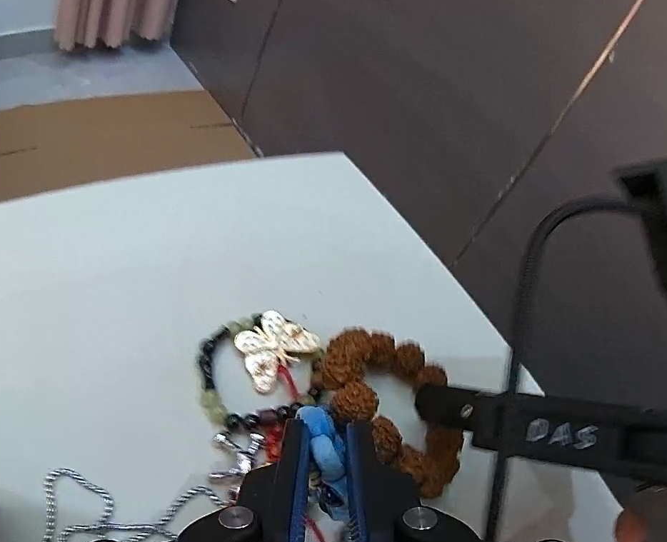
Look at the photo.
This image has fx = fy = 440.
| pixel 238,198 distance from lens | 282 millimeters |
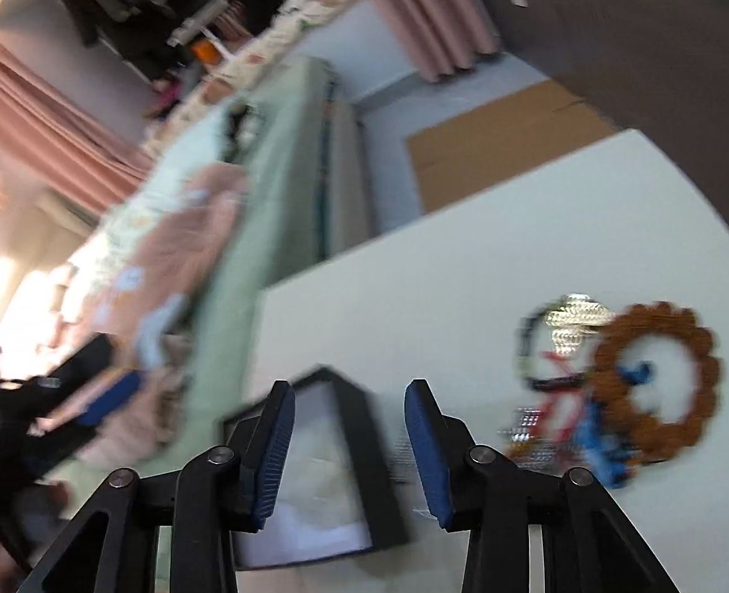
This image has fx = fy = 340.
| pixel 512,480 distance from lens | 63 millimeters |
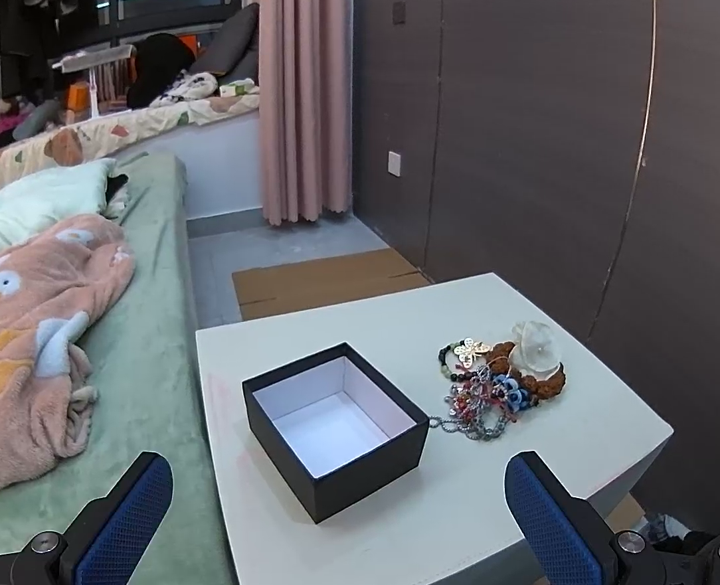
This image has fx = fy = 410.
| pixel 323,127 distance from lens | 1711 millimeters |
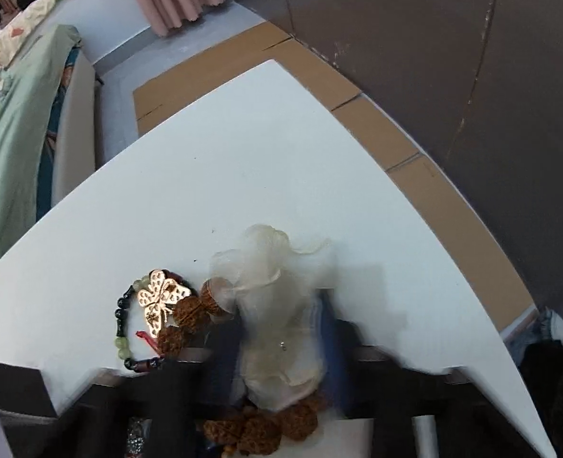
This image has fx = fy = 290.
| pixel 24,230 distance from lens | 363 millimeters |
